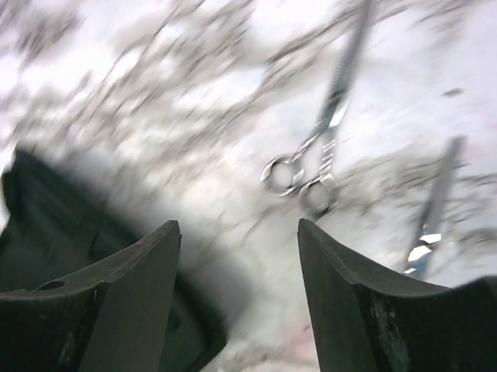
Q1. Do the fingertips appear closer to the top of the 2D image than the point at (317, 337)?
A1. Yes.

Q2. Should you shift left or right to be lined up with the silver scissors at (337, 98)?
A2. Compared with the jaws, the silver scissors at (337, 98) is off to the right.

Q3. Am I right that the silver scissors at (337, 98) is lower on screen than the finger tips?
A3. No.

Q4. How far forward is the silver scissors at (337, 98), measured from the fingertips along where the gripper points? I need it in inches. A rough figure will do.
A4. The silver scissors at (337, 98) lies ahead of the gripper tips, along the gripper axis, by 4 inches.

